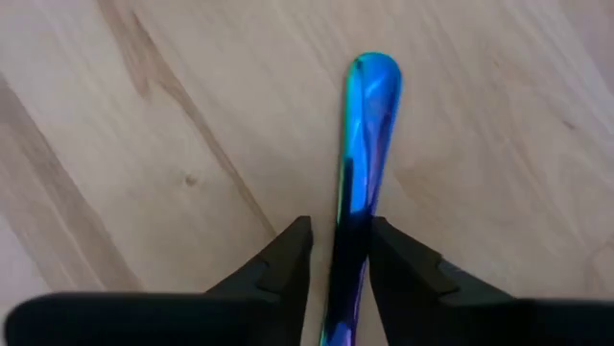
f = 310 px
Relative to the camera, the surface at column 437, row 288 sits at a depth of 6.0cm.
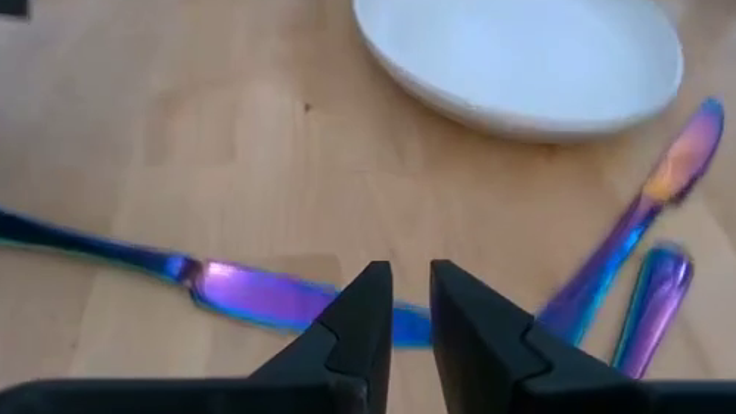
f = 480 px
Relative to the camera, the knife located at column 151, row 268 sits at a depth of 18.8cm.
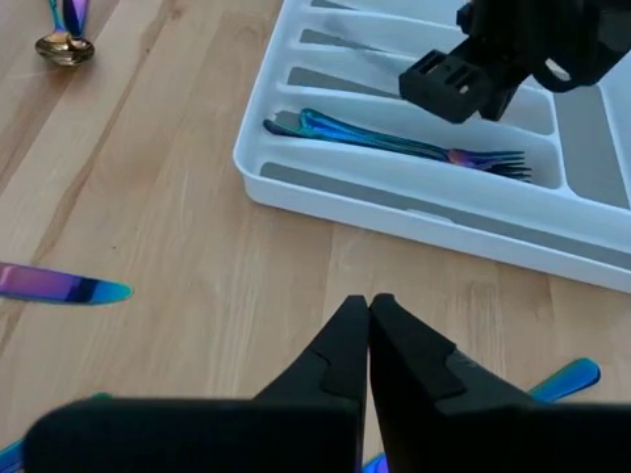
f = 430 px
Relative to the camera, the surface at column 116, row 20 sits at a depth of 39.5cm.
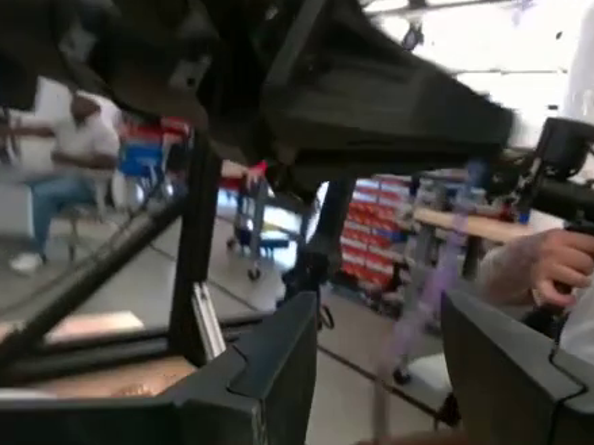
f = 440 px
Relative to the camera, the surface at column 20, row 364 sits at a depth of 52.0cm.
